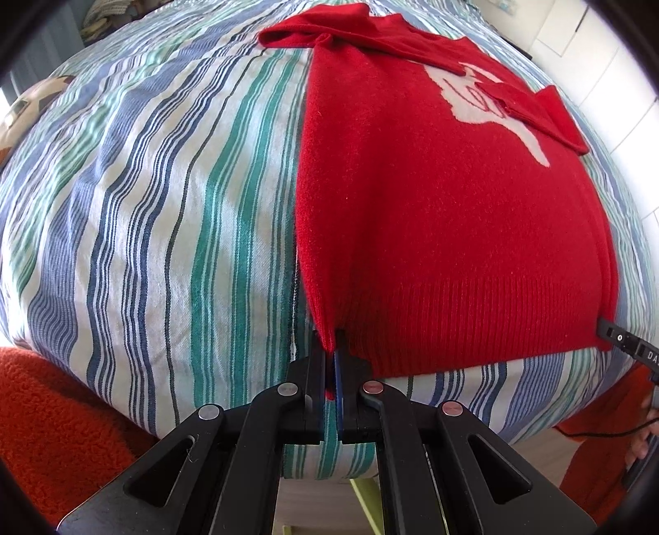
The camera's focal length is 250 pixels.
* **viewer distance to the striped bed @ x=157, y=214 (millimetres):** 109
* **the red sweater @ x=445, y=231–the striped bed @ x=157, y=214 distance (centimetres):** 15.0
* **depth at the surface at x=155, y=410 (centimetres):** 9.6
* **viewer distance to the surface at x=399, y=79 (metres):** 0.164
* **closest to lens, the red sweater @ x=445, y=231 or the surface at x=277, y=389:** surface at x=277, y=389
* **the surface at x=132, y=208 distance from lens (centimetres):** 10.9
